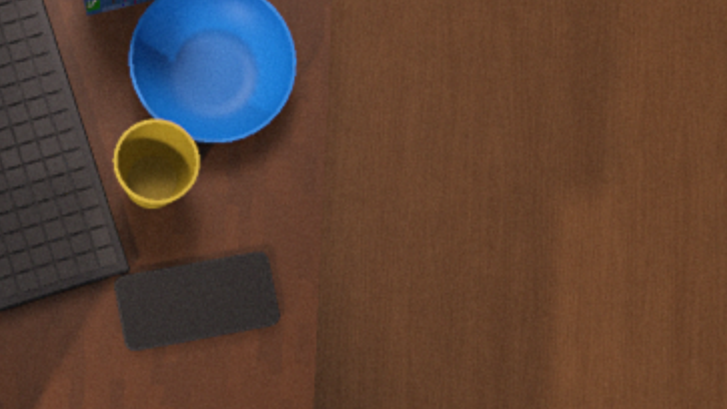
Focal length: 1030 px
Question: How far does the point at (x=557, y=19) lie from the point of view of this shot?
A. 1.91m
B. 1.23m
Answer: A

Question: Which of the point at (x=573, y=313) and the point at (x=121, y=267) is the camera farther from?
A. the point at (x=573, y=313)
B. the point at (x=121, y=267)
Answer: A

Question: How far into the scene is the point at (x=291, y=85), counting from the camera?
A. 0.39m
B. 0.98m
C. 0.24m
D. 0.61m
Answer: B

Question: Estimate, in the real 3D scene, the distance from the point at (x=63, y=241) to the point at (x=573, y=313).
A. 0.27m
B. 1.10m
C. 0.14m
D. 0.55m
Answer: B

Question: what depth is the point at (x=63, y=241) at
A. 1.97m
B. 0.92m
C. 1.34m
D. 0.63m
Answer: B

